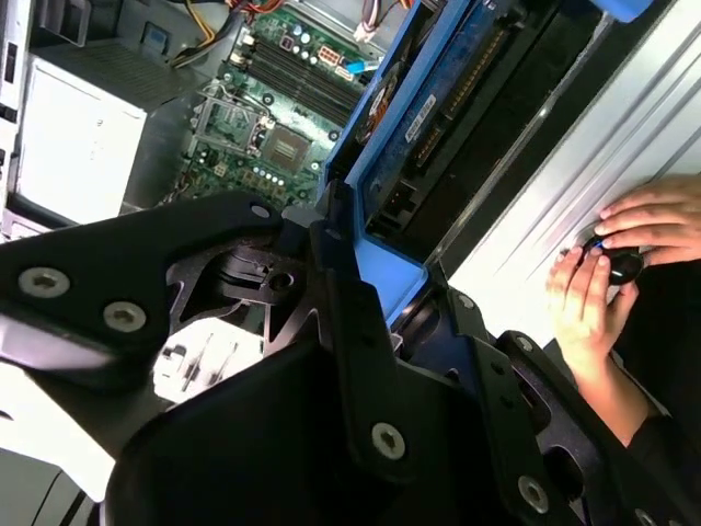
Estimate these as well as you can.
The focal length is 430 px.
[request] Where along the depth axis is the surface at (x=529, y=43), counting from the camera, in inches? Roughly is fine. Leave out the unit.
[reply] 4
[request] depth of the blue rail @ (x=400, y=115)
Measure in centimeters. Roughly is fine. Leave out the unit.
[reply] 15
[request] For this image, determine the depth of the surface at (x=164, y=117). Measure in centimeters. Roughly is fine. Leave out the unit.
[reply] 35
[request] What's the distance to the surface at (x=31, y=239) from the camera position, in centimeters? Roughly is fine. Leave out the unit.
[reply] 7
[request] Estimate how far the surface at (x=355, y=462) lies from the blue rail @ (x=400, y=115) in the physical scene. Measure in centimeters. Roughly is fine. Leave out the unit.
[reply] 12
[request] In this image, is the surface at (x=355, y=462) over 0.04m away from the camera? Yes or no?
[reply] yes
